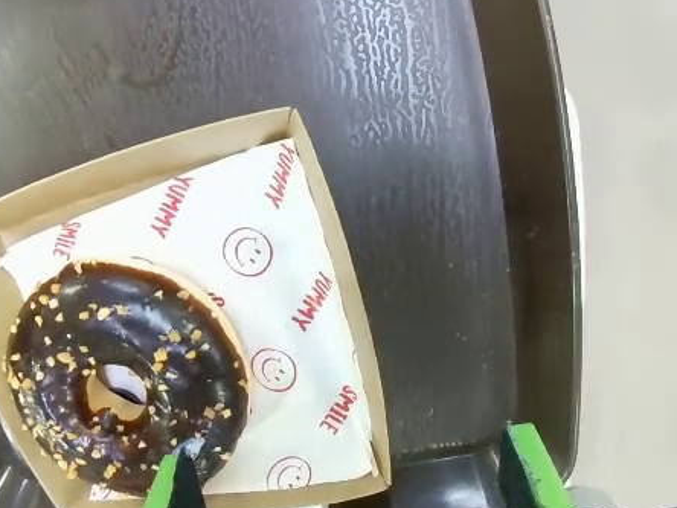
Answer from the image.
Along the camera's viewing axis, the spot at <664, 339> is 0.425 m out.
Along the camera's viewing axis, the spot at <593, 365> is 0.432 m out.
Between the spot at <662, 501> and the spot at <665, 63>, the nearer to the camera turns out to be the spot at <665, 63>.
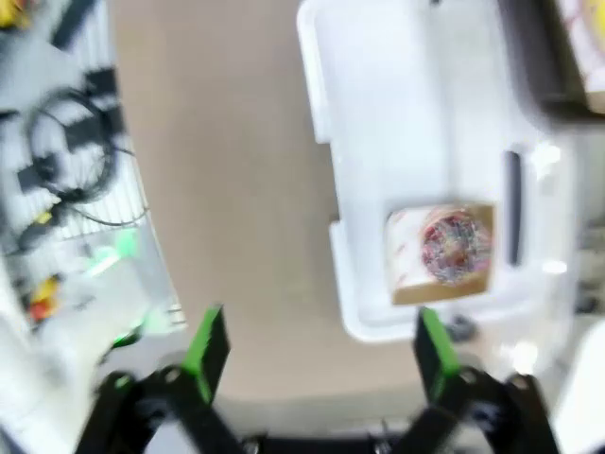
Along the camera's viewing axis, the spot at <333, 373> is 0.504 m out.
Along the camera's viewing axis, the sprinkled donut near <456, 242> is 0.381 m out.
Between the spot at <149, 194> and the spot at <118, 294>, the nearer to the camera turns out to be the spot at <149, 194>.
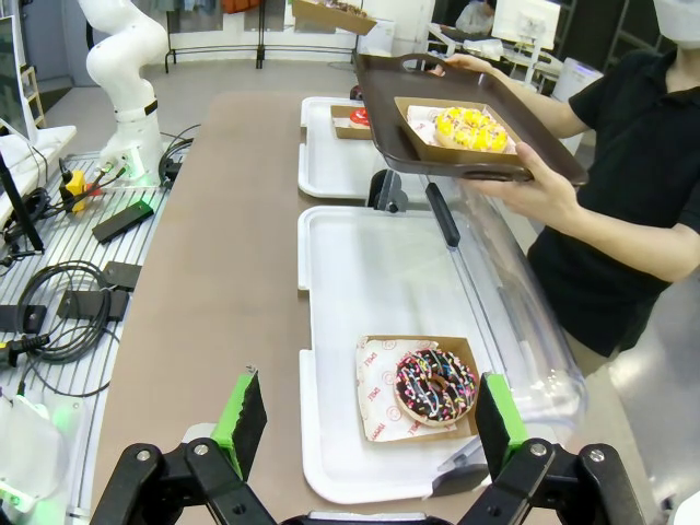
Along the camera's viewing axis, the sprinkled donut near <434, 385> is 0.417 m out.
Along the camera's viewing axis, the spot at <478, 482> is 0.359 m out.
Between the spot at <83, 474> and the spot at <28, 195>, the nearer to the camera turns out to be the spot at <83, 474>.
